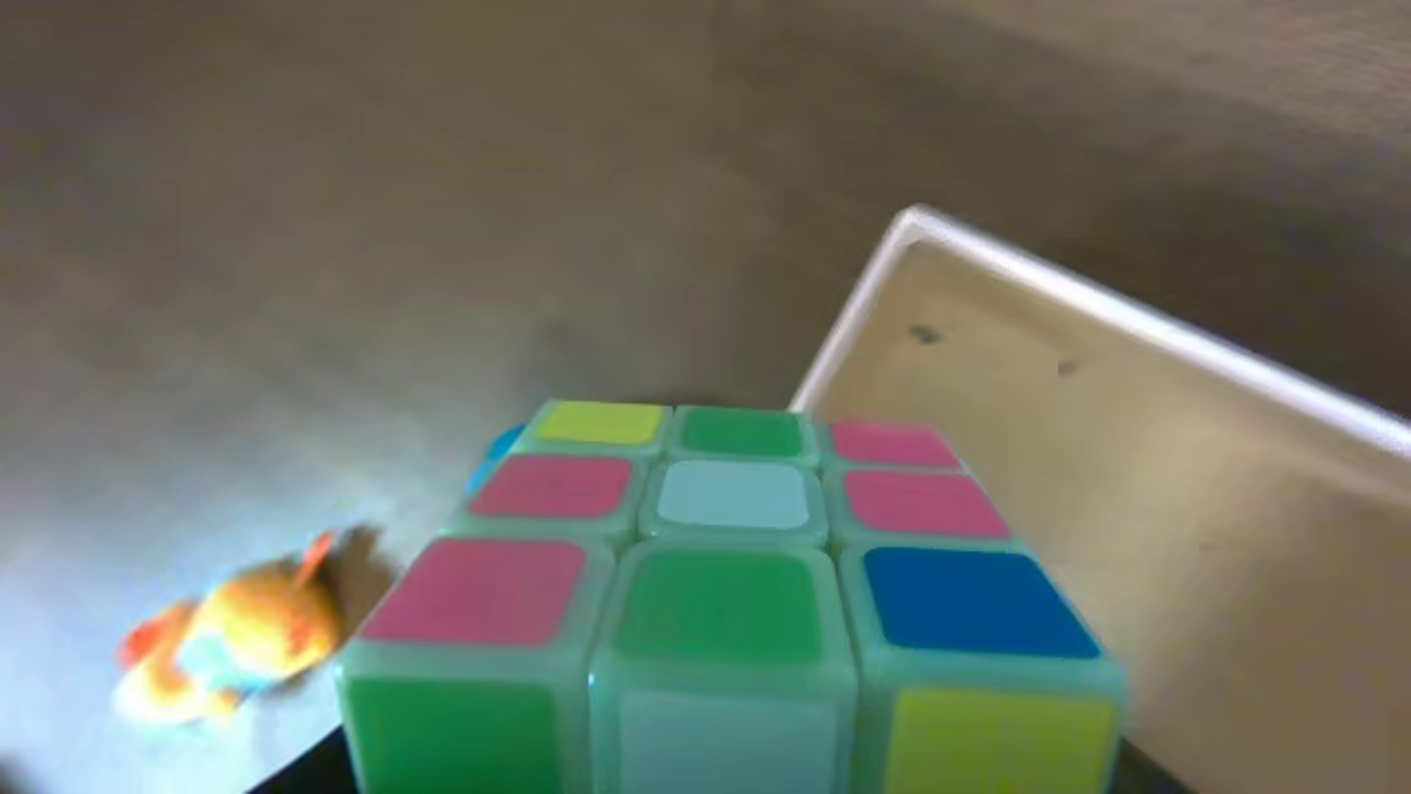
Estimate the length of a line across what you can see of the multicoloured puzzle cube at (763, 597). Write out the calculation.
True size ≈ 6.0 cm
Edge pixels: (386, 597), (1061, 597)
Size in pixels = 1061 − 386 = 675 px
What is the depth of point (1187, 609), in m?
0.222
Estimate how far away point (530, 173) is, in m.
0.317
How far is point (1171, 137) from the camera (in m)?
0.229
